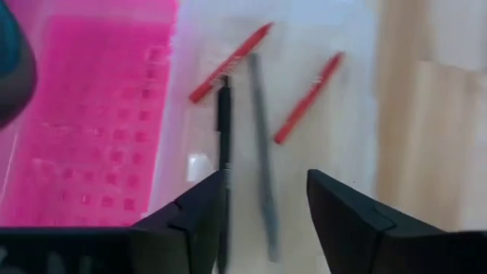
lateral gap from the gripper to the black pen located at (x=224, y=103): left by 0.026m
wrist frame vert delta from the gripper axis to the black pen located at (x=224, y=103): up by 0.017m
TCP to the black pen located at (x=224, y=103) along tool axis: 0.088m
